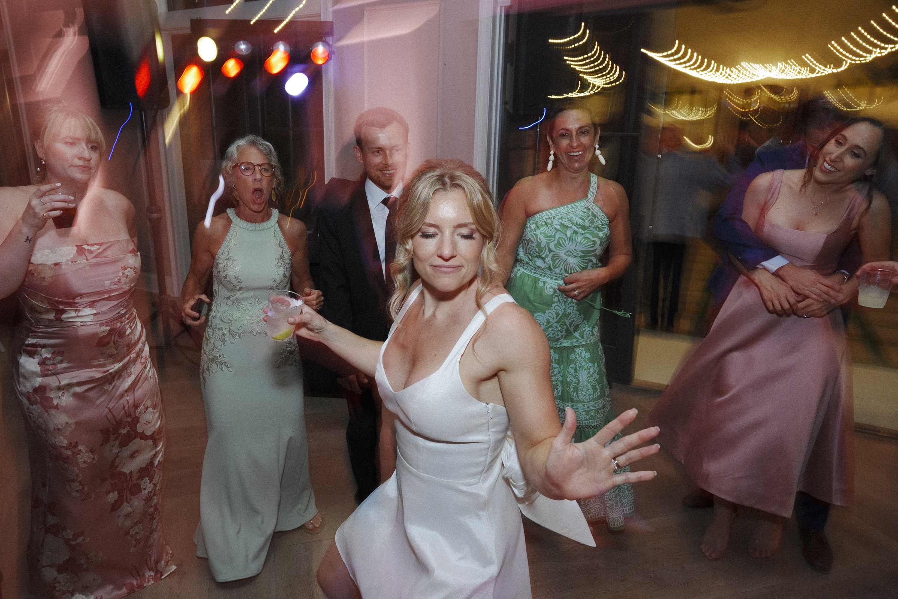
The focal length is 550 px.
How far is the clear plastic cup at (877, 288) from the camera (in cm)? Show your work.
Endpoints: (876, 268), (876, 308)
True size ≈ 9.9 cm
Size in the image = 308 − 268 = 40 px
Depth = focal length × true size ÷ size in the image = 550 × 9.9 ÷ 40 = 136.1 cm
